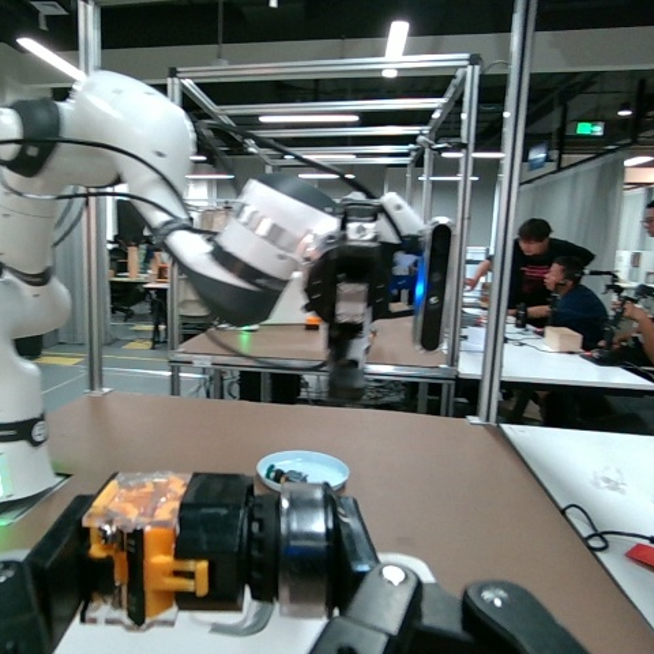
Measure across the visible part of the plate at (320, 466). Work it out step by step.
True size ≈ 18.6 cm
Edge pixels: (256, 470), (348, 470)
Apparent size = 348 − 256 = 92 px
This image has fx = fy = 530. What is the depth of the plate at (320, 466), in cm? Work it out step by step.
Distance = focal length × true size ÷ apparent size = 530 × 18.6 ÷ 92 = 107.2 cm
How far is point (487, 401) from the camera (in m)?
1.452
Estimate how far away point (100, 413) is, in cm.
144.0
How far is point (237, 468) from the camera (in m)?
1.114
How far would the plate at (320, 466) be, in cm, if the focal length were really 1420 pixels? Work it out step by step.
Distance = focal length × true size ÷ apparent size = 1420 × 18.6 ÷ 92 = 287.1 cm
